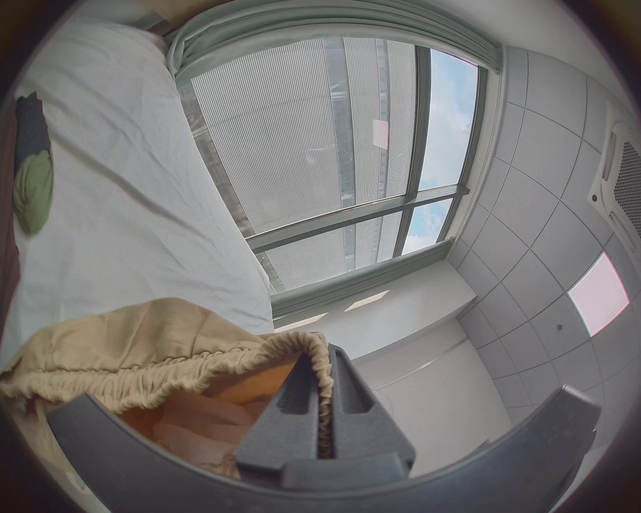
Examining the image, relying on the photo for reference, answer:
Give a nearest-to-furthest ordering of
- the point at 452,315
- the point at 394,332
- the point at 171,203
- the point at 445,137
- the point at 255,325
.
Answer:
the point at 171,203 → the point at 255,325 → the point at 445,137 → the point at 394,332 → the point at 452,315

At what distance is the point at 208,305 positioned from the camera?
0.573 m

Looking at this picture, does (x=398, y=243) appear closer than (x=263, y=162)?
No

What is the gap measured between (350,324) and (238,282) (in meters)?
1.552

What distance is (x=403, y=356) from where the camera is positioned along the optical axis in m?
2.262

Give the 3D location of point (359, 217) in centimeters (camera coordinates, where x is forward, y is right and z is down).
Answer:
(150.6, 34.9, -34.9)

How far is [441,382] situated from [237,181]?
137.39 inches

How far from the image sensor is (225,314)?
671 mm

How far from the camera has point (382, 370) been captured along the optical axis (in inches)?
86.65

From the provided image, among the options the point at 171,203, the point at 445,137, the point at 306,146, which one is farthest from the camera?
the point at 445,137

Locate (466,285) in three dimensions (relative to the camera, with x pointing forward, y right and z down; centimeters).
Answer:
(208.9, 219.1, 43.3)

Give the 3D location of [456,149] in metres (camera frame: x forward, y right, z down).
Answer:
(1.372, 1.468, -1.151)

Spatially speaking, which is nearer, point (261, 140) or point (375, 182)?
point (261, 140)

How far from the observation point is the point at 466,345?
211.9 cm

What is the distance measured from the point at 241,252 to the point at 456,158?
7.672 ft

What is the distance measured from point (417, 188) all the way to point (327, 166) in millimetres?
988

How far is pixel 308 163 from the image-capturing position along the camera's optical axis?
1.188m

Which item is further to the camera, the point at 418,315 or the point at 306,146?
the point at 418,315

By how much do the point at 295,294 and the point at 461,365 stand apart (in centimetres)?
279.8

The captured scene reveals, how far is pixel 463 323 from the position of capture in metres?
2.268

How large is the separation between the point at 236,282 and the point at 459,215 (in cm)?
269.8

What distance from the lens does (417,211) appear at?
179.7 cm

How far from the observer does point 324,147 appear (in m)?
1.130
